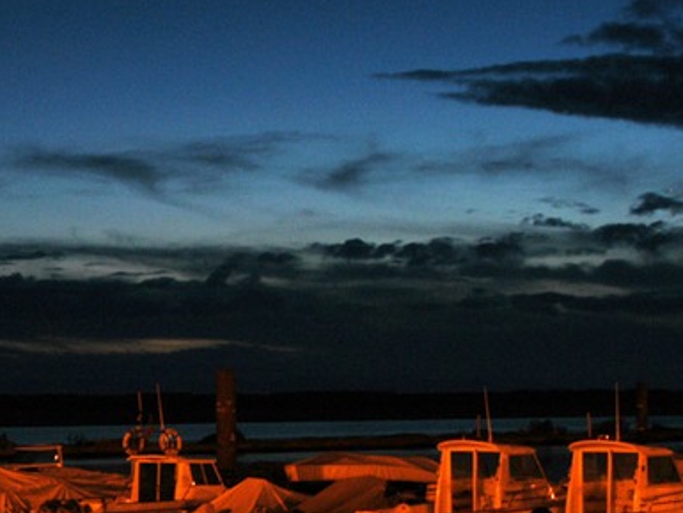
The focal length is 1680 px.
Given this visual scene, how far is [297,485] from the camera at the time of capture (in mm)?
44787

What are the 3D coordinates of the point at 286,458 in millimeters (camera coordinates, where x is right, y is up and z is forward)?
(-2442, -8979, 74270)

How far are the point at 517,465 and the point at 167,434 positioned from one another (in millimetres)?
9465

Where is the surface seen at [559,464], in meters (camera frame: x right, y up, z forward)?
(8.89, -8.47, 68.44)

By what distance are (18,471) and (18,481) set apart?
1.09m

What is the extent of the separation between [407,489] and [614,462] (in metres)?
15.9

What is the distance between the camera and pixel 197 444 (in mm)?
74519

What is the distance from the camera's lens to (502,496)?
32.7 metres

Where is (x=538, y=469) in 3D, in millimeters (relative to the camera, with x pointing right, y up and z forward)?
(4002, -4331, 34115)

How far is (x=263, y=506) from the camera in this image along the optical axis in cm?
3589

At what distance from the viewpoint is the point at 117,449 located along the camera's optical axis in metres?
76.7

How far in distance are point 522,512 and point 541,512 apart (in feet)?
4.70

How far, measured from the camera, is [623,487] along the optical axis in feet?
105

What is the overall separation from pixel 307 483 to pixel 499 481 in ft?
42.6

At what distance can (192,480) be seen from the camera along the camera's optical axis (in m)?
38.5

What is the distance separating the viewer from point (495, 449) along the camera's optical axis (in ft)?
108

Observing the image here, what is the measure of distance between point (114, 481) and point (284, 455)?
115 ft

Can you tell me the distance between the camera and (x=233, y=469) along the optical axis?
151 feet
